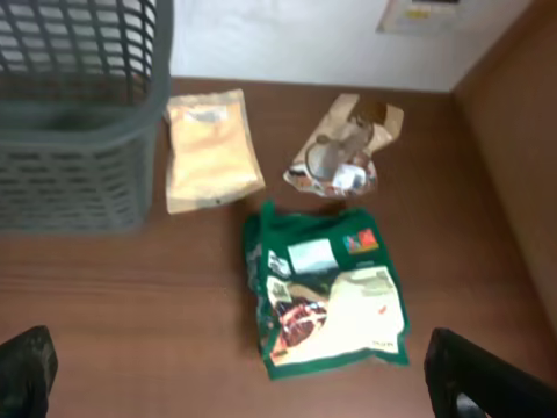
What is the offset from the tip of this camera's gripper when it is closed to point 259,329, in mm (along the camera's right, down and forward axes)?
(-16, 120, 391)

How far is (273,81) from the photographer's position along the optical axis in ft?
2.434

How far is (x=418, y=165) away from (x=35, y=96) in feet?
2.191

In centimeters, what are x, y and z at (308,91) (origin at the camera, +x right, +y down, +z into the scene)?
(5.7, -23.2, 74.8)

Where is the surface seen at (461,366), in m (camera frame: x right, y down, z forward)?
(0.039, 0.034, 0.084)

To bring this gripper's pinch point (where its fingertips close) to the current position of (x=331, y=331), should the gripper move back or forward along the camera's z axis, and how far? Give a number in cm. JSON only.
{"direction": "forward", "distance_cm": 37.7}

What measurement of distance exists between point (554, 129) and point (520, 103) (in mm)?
83

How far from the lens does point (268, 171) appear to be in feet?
2.105

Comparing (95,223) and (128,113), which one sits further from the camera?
(128,113)

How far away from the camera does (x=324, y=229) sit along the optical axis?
557mm

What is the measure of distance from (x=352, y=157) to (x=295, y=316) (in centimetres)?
29.9

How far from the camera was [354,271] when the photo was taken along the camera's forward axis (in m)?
0.513

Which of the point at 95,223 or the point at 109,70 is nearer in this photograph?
the point at 95,223

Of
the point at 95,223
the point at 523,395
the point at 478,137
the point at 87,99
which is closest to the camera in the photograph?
the point at 523,395

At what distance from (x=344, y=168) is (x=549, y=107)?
340 millimetres

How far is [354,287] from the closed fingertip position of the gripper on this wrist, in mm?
417

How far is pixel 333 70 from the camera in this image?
73.9cm

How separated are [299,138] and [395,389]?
0.422m

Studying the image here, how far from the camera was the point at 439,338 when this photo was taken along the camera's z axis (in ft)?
0.310

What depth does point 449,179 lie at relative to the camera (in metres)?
0.715

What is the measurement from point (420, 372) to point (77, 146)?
516 millimetres

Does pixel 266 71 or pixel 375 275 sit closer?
pixel 375 275

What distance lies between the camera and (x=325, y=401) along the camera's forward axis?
49.4cm

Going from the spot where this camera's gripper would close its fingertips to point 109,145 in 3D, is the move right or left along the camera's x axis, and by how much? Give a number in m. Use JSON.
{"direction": "left", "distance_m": 0.126}

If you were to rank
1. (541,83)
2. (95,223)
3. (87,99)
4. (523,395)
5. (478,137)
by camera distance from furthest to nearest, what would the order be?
1. (478,137)
2. (541,83)
3. (87,99)
4. (95,223)
5. (523,395)

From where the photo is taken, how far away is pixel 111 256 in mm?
519

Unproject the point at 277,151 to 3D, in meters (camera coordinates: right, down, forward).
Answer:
(-0.002, -0.101, 0.664)
